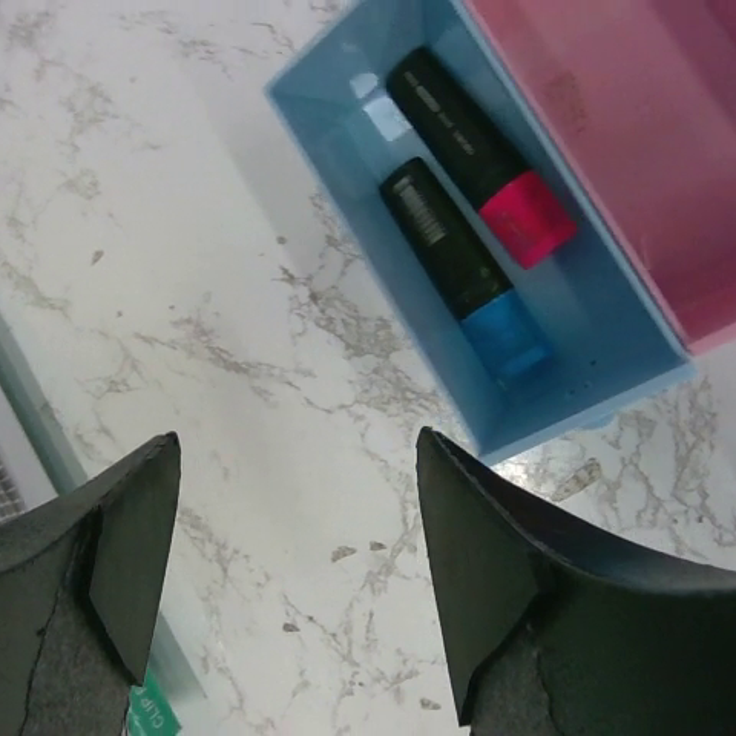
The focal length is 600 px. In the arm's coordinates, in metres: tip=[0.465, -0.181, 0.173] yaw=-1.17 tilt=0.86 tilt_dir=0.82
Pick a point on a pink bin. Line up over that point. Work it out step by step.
Pink bin: pixel (657, 95)
Going straight down, the gripper lands at: (440, 375)
Error right in the image ≈ 0.085 m
Error up in the image ≈ 0.116 m
Image right, in the arm's axes = (cos(yaw), sin(yaw)) = (cos(-1.17), sin(-1.17)) = (0.390, -0.921)
Image up, in the arm's axes = (-sin(yaw), cos(yaw)) = (0.921, 0.390)
Move = error right × image right + error up × image up = 0.085 × (0.390, -0.921) + 0.116 × (0.921, 0.390) = (0.140, -0.033) m
Target = tip + move = (0.465, -0.181) + (0.140, -0.033) = (0.605, -0.214) m
Distance to move = √(0.140² + (-0.033)²) = 0.144 m
Lined up before moving (within 0.02 m)? 0.144 ≥ 0.02, so no
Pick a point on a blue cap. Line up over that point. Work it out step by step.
Blue cap: pixel (506, 341)
Going straight down, the gripper lands at: (440, 375)
Error right in the image ≈ 0.032 m
Error up in the image ≈ 0.019 m
Image right, in the arm's axes = (cos(yaw), sin(yaw)) = (cos(-1.17), sin(-1.17)) = (0.390, -0.921)
Image up, in the arm's axes = (-sin(yaw), cos(yaw)) = (0.921, 0.390)
Move = error right × image right + error up × image up = 0.032 × (0.390, -0.921) + 0.019 × (0.921, 0.390) = (0.030, -0.022) m
Target = tip + move = (0.465, -0.181) + (0.030, -0.022) = (0.495, -0.203) m
Distance to move = √(0.030² + (-0.022)²) = 0.037 m
Lined up before moving (within 0.02 m)? 0.037 ≥ 0.02, so no
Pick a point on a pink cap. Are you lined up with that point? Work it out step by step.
Pink cap: pixel (531, 223)
Going straight down, the gripper lands at: (440, 375)
Error right in the image ≈ 0.041 m
Error up in the image ≈ 0.067 m
Image right, in the arm's axes = (cos(yaw), sin(yaw)) = (cos(-1.17), sin(-1.17)) = (0.390, -0.921)
Image up, in the arm's axes = (-sin(yaw), cos(yaw)) = (0.921, 0.390)
Move = error right × image right + error up × image up = 0.041 × (0.390, -0.921) + 0.067 × (0.921, 0.390) = (0.078, -0.012) m
Target = tip + move = (0.465, -0.181) + (0.078, -0.012) = (0.543, -0.193) m
Distance to move = √(0.078² + (-0.012)²) = 0.079 m
Lined up (within 0.02 m)? 0.079 ≥ 0.02, so no
